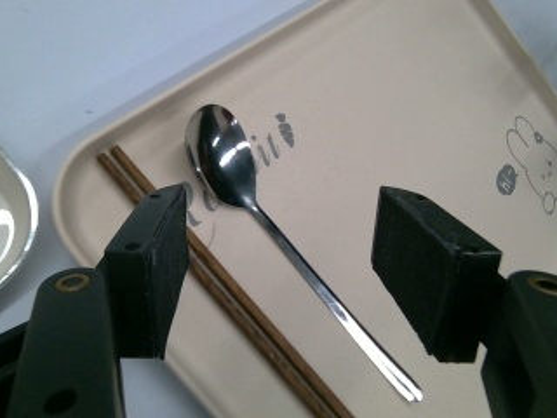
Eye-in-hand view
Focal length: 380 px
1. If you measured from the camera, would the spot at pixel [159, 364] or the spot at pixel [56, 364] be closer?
spot at pixel [56, 364]
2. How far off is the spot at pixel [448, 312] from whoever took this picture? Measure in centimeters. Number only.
7.7
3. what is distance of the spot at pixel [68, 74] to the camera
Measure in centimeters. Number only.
16.3
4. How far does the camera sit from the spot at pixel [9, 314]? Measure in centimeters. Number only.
13.0
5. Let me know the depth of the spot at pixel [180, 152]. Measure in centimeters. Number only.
17.6
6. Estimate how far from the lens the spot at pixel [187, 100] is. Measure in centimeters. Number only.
18.3
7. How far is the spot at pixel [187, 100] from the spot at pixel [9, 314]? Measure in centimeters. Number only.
12.0
